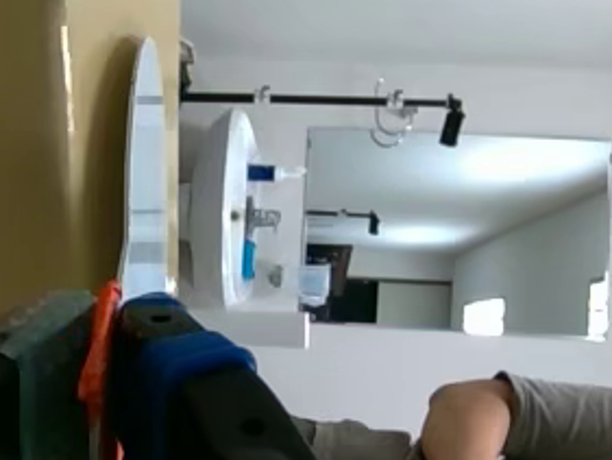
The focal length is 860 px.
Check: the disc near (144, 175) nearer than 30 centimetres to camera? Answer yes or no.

yes

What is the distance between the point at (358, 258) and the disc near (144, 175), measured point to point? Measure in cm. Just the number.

277.6

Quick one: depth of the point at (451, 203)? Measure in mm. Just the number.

3017

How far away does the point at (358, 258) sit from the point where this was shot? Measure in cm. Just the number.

291.3

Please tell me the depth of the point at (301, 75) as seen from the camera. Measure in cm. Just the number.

261.3

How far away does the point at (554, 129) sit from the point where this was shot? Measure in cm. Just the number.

256.1

